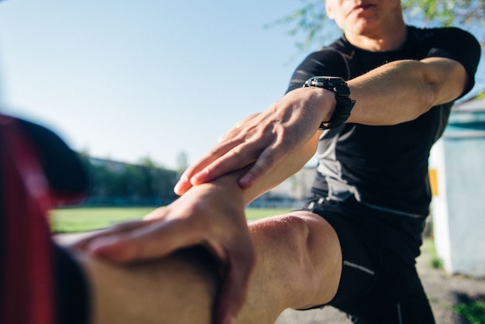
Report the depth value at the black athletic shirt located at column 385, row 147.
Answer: 127.8 centimeters
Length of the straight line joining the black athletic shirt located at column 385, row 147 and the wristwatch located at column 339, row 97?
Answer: 32.6 centimeters
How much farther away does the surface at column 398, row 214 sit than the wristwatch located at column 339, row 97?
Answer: 29.1 centimeters
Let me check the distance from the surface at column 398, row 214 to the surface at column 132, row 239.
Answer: 75.6 centimeters
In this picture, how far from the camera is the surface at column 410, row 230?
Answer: 130.2 centimeters
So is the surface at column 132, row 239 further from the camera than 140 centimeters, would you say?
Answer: Nope
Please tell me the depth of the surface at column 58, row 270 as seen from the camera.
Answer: 62.5 centimeters
